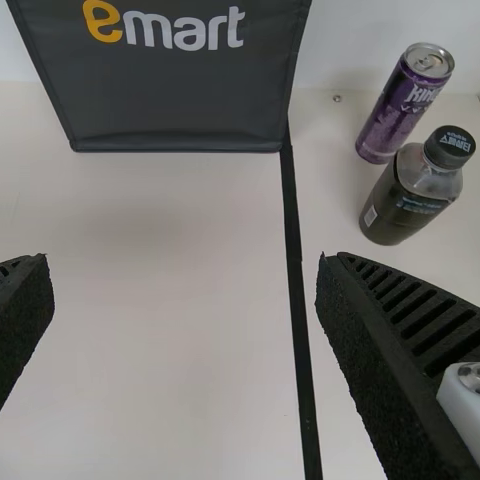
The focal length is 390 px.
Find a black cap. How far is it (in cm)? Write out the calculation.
Position in the image: (450, 145)
Opposite edges: (434, 131), (465, 162)
Span in pixels = sqrt((465 - 434)^2 + (162 - 131)^2) = 44 px
Physical span: about 3.9 cm
Distance = focal length * physical span / span in pixels = 390 * 3.9 / 44 = 34.6 cm
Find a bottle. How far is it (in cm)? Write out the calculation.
Position in the image: (417, 185)
Opposite edges: (394, 158), (440, 211)
Span in pixels = sqrt((440 - 394)^2 + (211 - 158)^2) = 70 px
Physical span: about 7.3 cm
Distance = focal length * physical span / span in pixels = 390 * 7.3 / 70 = 40.7 cm
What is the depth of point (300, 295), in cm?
46.1
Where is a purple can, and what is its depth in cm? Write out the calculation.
Position in the image: (424, 69)
Opposite edges: (364, 158), (438, 47)
Span in pixels = sqrt((438 - 364)^2 + (158 - 47)^2) = 133 px
Physical span: about 15.6 cm
Distance = focal length * physical span / span in pixels = 390 * 15.6 / 133 = 45.7 cm
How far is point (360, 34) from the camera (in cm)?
52.7
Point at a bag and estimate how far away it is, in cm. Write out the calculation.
Position in the image: (173, 75)
Opposite edges: (40, 76), (292, 76)
Span in pixels = 292 - 40 = 252 px
Physical span: about 27.9 cm
Distance = focal length * physical span / span in pixels = 390 * 27.9 / 252 = 43.2 cm
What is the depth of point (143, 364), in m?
0.423
